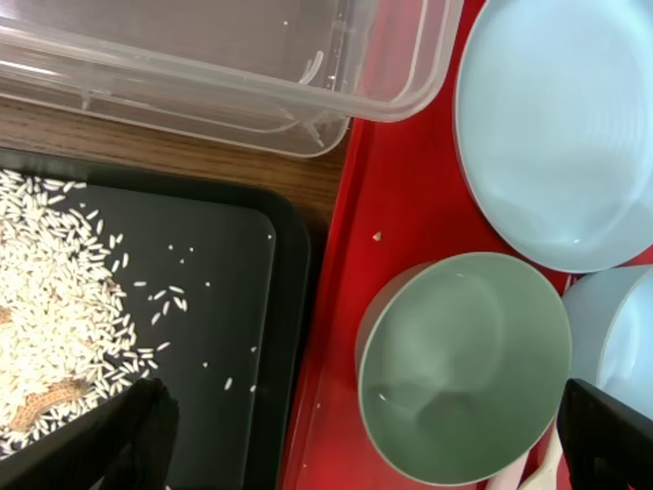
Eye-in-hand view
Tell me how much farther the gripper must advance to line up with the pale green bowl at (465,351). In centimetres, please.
14.1cm
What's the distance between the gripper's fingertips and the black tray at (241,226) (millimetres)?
143mm
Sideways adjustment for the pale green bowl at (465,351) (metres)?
Right 0.060m
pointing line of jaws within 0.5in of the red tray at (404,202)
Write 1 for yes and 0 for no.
0
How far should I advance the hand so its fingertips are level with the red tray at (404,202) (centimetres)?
15.8cm
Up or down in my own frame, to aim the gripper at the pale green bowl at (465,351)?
Down
